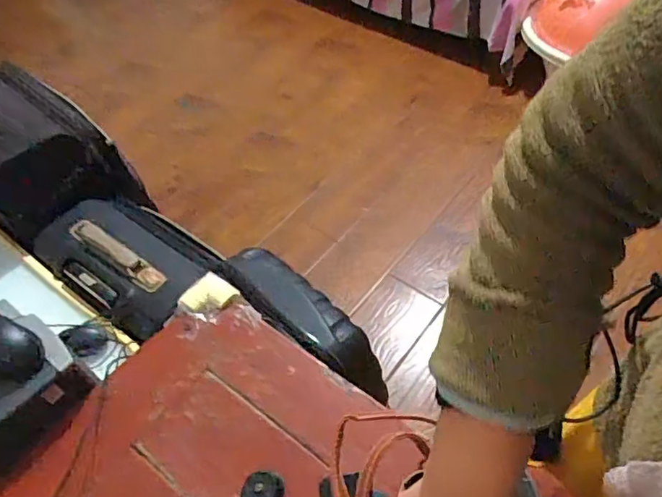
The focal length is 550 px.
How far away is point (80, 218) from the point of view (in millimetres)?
1245

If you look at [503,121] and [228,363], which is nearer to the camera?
[228,363]

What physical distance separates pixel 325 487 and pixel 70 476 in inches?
11.36

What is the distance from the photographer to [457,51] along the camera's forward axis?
2154 millimetres

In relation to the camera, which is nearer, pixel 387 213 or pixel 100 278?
pixel 100 278

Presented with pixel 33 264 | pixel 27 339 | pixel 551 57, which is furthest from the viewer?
pixel 551 57

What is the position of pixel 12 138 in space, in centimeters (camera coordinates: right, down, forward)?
(-66.7, -23.6, 126.6)

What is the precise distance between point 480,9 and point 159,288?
1.61 metres

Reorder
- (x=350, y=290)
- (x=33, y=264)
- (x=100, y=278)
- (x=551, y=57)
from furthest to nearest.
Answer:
(x=551, y=57)
(x=350, y=290)
(x=33, y=264)
(x=100, y=278)

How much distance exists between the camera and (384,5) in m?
2.46

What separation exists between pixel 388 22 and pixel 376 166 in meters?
0.81

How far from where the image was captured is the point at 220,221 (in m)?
2.08

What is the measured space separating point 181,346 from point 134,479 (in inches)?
6.23

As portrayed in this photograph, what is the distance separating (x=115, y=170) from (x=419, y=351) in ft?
2.94

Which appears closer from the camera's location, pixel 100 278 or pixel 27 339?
pixel 27 339

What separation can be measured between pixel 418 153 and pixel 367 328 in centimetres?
70.5

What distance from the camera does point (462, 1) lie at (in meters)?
2.04

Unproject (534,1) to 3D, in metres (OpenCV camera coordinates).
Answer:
(0.773, -0.937, 1.980)

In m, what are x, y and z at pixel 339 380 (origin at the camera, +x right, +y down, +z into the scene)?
(0.013, 0.156, 0.664)

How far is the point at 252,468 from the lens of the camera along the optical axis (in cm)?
60.8

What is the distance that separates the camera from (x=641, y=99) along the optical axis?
0.26 metres

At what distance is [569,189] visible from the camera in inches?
11.63

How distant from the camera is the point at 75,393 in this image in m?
0.66
